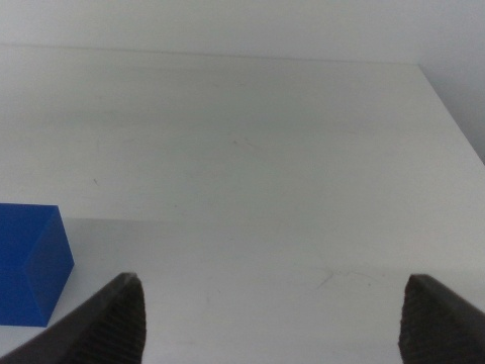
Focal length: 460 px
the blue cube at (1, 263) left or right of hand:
Left
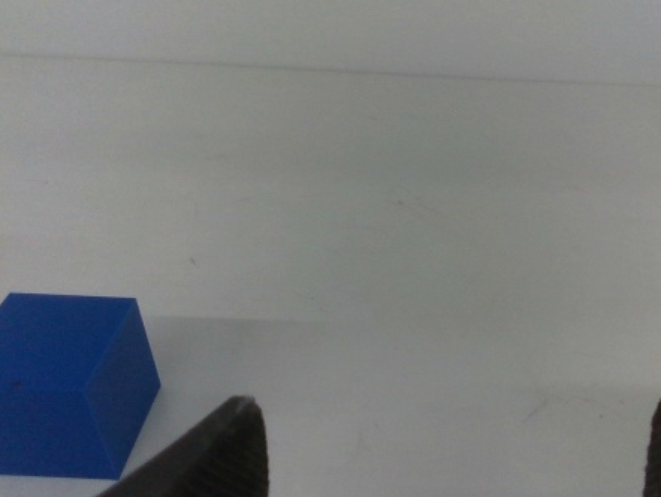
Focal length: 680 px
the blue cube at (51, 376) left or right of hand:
Left
